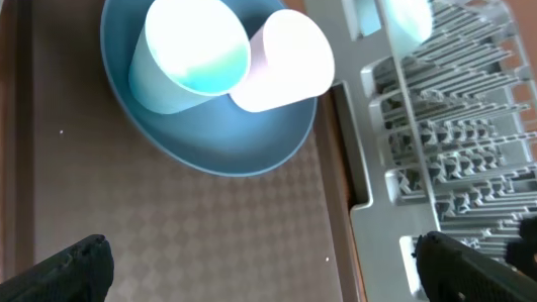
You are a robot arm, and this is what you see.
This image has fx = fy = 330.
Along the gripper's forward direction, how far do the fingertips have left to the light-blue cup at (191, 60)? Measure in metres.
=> 0.207
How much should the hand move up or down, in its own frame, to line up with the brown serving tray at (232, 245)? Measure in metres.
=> 0.146 down
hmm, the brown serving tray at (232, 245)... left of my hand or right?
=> left
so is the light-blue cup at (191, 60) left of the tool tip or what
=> Yes
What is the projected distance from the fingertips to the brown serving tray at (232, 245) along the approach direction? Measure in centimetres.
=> 14.8
